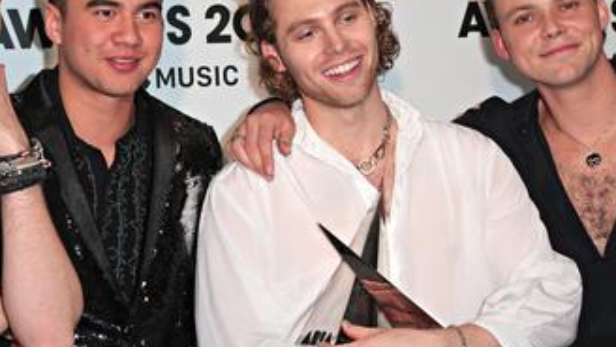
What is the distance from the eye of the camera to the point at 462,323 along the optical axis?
254cm

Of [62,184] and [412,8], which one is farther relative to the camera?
[412,8]

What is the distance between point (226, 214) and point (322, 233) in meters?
0.22

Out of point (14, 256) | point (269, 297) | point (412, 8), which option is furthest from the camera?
point (412, 8)

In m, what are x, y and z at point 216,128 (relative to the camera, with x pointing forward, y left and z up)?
(3.79, 0.32, 0.16)

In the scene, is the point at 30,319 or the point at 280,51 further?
the point at 280,51

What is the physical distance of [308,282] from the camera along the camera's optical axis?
2.46m

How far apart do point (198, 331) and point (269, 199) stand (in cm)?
34

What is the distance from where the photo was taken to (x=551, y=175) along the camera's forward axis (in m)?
2.95

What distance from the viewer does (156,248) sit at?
107 inches

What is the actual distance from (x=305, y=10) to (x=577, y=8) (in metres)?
0.83

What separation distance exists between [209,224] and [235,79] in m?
1.37

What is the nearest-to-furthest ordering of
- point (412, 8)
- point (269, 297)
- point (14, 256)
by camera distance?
point (14, 256) < point (269, 297) < point (412, 8)

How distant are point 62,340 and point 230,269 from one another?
45cm

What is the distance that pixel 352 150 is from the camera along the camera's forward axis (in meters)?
2.65

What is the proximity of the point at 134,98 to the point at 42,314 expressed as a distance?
93 cm

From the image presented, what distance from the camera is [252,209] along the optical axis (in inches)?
98.2

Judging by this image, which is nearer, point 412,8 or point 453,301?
point 453,301

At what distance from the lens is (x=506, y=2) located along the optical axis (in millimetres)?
3082

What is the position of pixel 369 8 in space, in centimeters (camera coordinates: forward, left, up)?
(273, -15, 41)

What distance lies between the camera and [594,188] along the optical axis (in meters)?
2.98

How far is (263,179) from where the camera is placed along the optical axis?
8.31 feet

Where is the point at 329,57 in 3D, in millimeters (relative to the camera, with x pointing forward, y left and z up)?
(2570, -50, 272)
